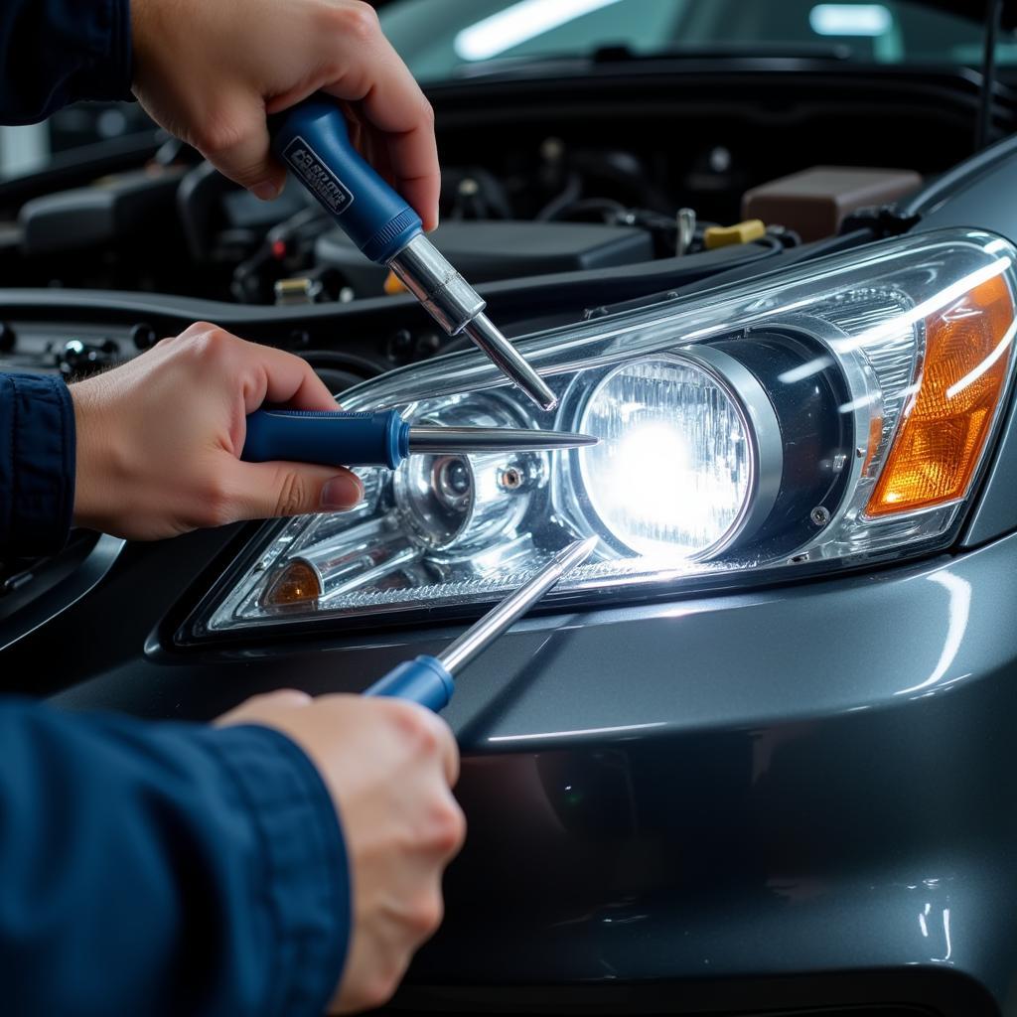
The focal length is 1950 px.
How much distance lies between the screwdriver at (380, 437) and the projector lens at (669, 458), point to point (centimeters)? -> 17.0 cm
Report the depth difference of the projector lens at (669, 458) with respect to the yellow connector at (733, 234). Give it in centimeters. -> -24.1 cm
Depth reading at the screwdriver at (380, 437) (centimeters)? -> 101.8 cm
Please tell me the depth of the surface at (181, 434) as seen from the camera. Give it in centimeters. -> 102.1 cm
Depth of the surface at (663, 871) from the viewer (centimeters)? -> 99.4 cm
